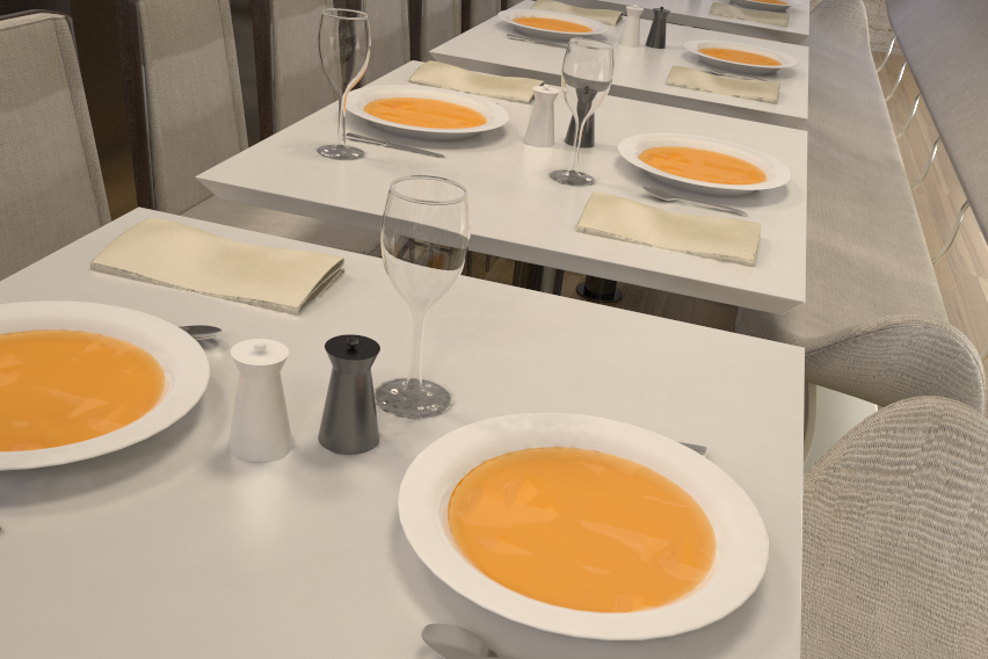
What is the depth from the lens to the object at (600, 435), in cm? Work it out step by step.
Opposite edges: (399, 486), (766, 568)
True size parallel to the image plane ~ 32.8 cm
Apparent size = sqrt((766 - 399)**2 + (568 - 486)**2) = 376 px
Focal length ~ 1030 px
Depth = focal length * true size / apparent size = 1030 * 32.8 / 376 = 89.9 cm
